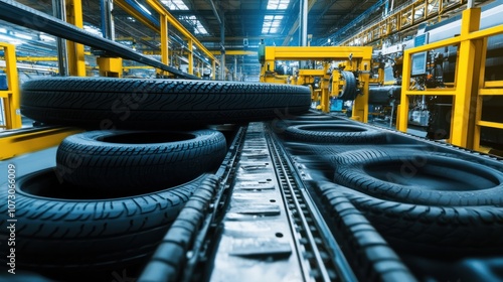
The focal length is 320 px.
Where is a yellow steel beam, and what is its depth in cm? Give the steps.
Location: (466, 81)
Opposite edges: (461, 146), (472, 9)
Apparent size = √((472 - 461)² + (146 - 9)²) = 137 px
Physical size ≈ 127.0 cm
Depth = focal length · physical size / apparent size = 320 · 127.0 / 137 = 296.6 cm
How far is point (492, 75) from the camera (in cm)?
359.6
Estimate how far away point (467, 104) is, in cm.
294.0
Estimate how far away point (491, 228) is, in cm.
135.2
